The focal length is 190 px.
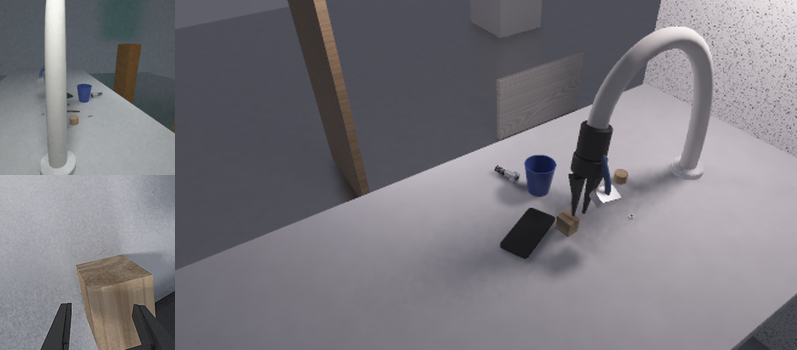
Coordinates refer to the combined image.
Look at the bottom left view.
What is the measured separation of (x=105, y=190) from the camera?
0.407 ft

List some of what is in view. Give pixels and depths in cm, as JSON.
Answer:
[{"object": "block", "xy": [114, 300], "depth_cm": 10.0}]

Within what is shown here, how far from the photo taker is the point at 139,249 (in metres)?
0.142

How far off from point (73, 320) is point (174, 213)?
0.110 meters

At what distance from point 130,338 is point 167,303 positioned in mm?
58

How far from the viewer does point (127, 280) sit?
9.9 centimetres

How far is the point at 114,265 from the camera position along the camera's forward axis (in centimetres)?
12.2

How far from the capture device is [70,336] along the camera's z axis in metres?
0.151

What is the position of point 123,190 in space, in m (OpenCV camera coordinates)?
(0.024, -0.048, 0.127)

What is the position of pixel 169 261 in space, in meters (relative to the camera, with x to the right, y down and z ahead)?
(0.065, -0.001, 0.151)

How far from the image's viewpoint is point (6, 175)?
109 mm

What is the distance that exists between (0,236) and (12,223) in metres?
0.012

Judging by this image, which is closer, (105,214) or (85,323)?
(105,214)

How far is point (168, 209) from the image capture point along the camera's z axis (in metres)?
0.137

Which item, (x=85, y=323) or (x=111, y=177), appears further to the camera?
(x=85, y=323)

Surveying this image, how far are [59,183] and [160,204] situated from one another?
0.235 feet

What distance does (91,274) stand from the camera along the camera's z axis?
0.114m
